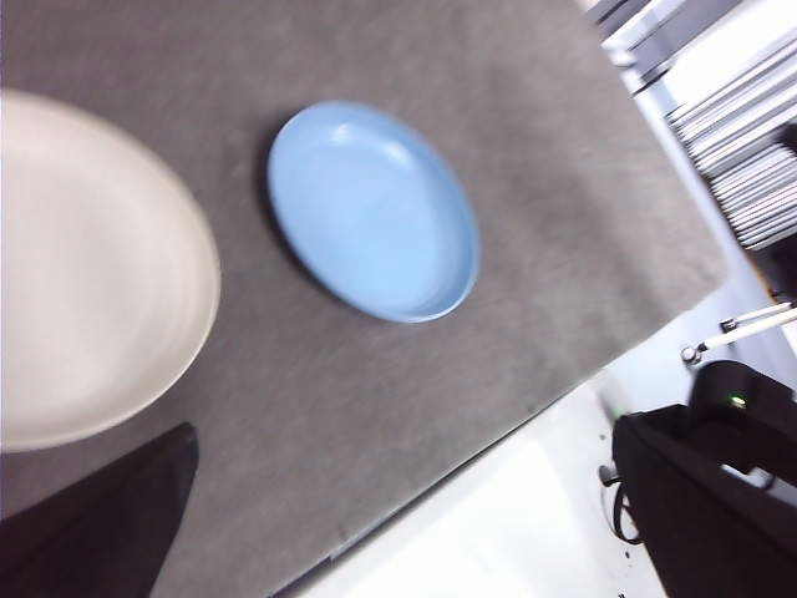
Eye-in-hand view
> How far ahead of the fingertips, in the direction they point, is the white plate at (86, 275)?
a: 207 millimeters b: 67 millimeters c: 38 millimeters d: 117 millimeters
a
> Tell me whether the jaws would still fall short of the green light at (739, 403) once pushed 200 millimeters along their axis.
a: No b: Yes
b
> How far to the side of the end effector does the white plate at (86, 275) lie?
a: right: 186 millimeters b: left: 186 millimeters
b
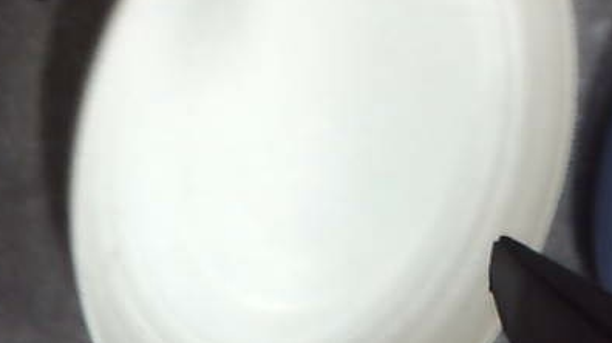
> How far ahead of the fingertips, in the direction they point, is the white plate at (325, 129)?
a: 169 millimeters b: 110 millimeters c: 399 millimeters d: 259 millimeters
b
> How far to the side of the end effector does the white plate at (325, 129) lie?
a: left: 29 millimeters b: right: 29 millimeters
b
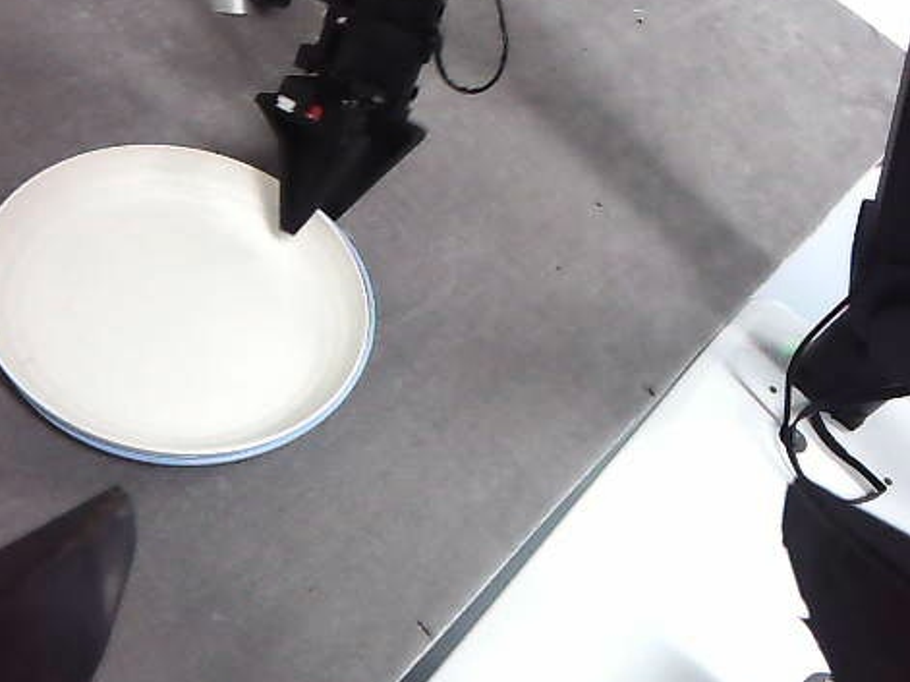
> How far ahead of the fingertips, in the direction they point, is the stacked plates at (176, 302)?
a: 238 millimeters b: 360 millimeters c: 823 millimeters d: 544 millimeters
b
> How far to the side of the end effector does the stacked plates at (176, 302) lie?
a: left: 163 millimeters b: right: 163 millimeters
a
